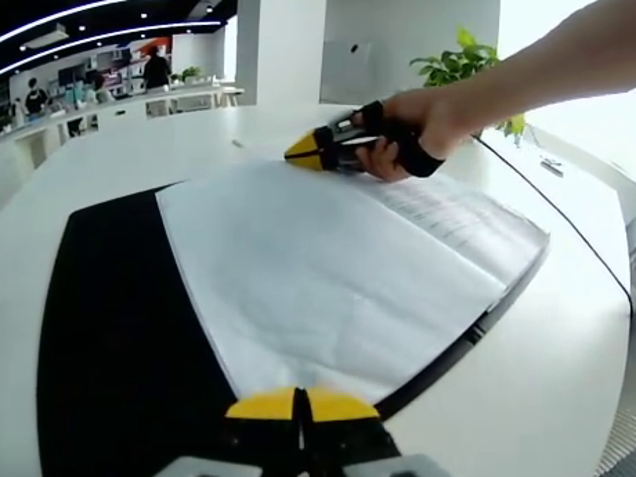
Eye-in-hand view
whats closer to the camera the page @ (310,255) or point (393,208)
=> The page @ (310,255).
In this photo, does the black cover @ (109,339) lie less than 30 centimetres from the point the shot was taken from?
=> Yes.
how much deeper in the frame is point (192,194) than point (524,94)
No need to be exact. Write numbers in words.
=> Nine centimetres.
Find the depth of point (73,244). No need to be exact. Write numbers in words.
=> Twenty centimetres.
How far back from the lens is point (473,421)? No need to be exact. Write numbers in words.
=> Eleven centimetres.
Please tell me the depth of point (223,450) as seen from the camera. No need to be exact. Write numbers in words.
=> Six centimetres.
